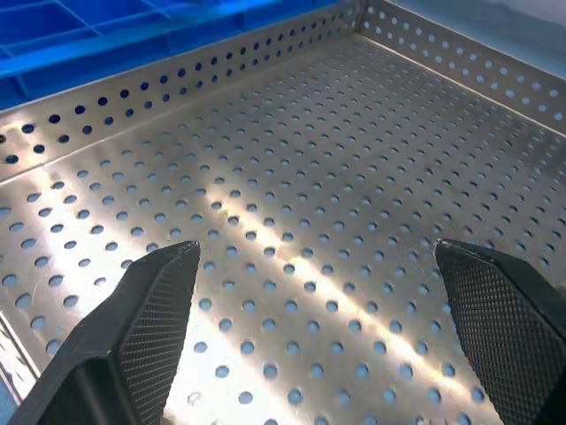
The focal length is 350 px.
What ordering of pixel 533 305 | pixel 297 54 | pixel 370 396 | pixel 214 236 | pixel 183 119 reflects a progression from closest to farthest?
pixel 533 305 < pixel 370 396 < pixel 214 236 < pixel 183 119 < pixel 297 54

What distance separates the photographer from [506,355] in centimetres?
7.1

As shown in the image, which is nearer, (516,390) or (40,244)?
(516,390)

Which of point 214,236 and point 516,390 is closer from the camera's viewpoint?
point 516,390

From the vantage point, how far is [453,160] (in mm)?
300

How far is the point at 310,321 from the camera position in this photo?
0.195 meters

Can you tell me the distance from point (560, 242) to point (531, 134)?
0.139 m

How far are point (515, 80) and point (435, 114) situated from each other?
0.090m

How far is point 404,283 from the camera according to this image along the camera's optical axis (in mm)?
215

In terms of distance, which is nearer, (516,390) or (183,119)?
(516,390)

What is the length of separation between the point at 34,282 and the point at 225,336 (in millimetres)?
108

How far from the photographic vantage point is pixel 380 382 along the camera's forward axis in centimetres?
17.6

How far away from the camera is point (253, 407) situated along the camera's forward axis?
163 millimetres

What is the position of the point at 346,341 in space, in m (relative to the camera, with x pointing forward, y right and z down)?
(0.188, 0.038, 0.070)

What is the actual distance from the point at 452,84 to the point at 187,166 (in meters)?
0.310

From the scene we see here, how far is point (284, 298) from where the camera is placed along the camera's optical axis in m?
0.200

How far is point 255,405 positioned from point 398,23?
416 mm

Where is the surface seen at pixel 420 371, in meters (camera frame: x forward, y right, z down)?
(0.181, 0.076, 0.084)

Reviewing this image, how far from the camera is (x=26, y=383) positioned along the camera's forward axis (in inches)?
6.11

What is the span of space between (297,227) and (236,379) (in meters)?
0.101

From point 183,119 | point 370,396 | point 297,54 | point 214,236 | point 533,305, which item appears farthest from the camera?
point 297,54

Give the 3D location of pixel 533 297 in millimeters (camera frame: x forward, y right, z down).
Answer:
(66, 49, 16)

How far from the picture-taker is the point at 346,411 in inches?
6.56
